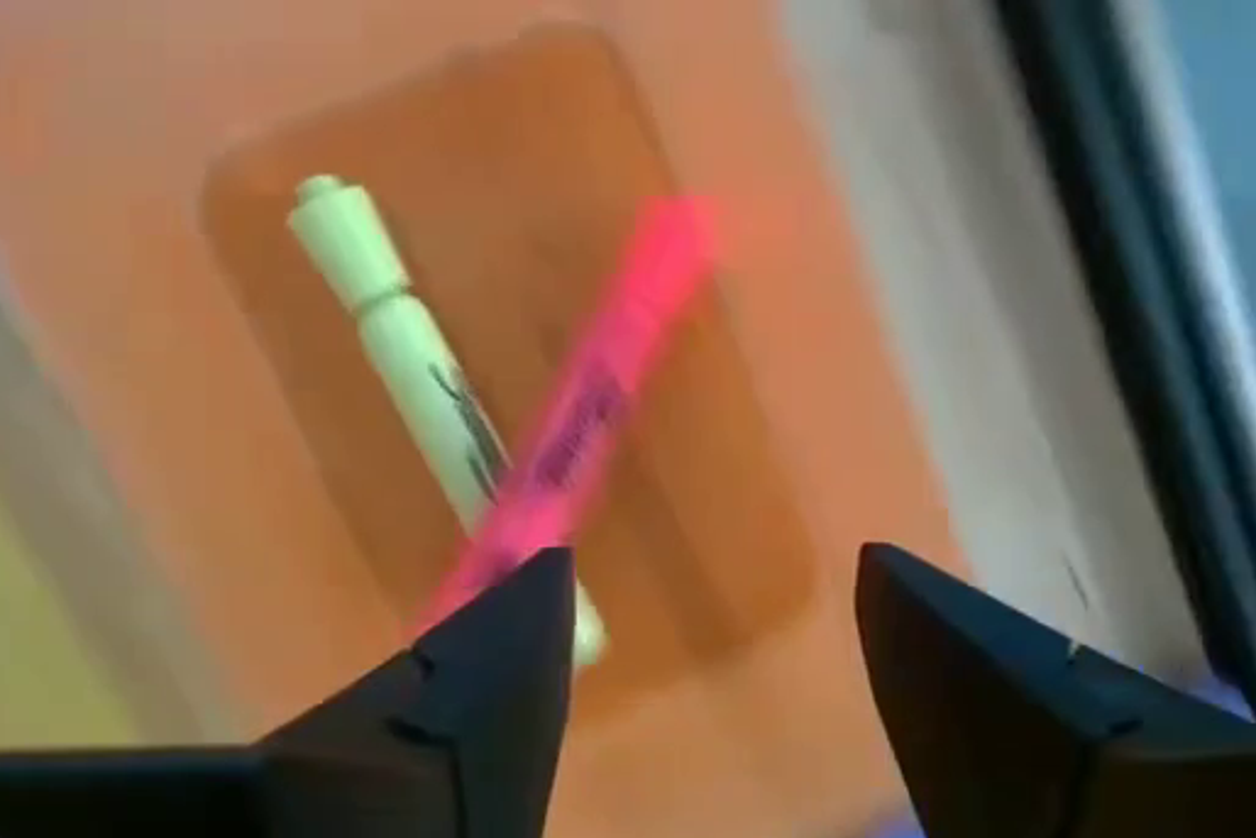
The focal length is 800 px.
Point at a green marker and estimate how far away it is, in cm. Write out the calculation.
Location: (333, 221)
Edges: (310, 178), (492, 493)
Size in pixels = sqrt((492 - 310)^2 + (493 - 178)^2) = 364 px
Actual size: about 8.0 cm
Depth = focal length * actual size / size in pixels = 800 * 8.0 / 364 = 17.6 cm
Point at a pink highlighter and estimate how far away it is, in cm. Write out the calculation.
Location: (555, 475)
Edges: (548, 410), (612, 445)
Size in pixels = sqrt((612 - 548)^2 + (445 - 410)^2) = 73 px
Actual size: about 1.7 cm
Depth = focal length * actual size / size in pixels = 800 * 1.7 / 73 = 18.6 cm
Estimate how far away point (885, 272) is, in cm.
20.6
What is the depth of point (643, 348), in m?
0.195
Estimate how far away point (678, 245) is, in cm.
19.7
